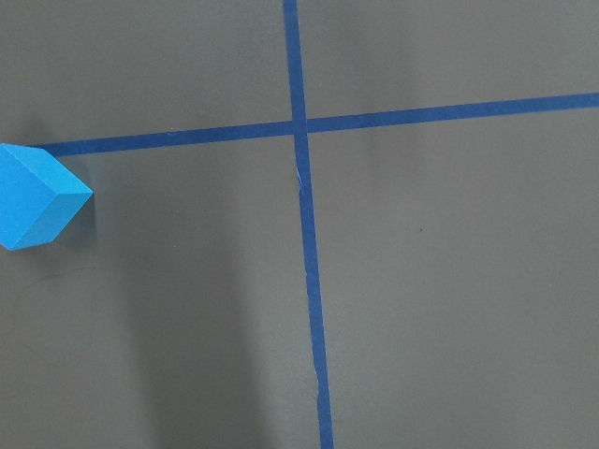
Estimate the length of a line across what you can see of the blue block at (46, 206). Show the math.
Real size ≈ 6.6 cm
Opposite edges: (46, 151), (46, 243)
Apparent size = 243 - 151 = 92 px
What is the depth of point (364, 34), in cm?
31.4
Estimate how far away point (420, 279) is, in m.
0.330
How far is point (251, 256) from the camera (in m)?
0.328
